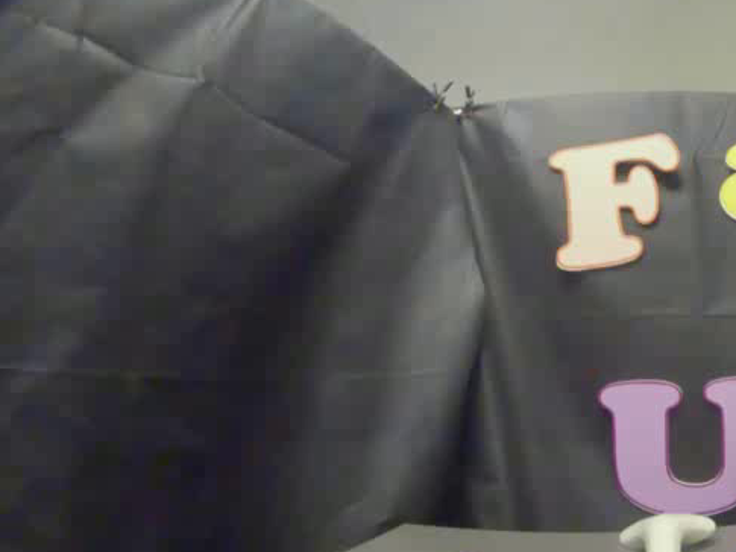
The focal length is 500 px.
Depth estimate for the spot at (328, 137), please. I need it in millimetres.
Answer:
The depth is 767 millimetres.
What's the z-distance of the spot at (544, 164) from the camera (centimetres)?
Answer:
Maybe 98.2 centimetres.
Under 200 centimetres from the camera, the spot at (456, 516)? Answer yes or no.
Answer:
yes
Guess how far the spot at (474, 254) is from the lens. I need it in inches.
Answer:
It's about 36.9 inches away.
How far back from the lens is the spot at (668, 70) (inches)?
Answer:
Looks like 80.2 inches.
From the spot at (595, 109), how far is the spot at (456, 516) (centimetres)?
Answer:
It's about 100.1 centimetres.
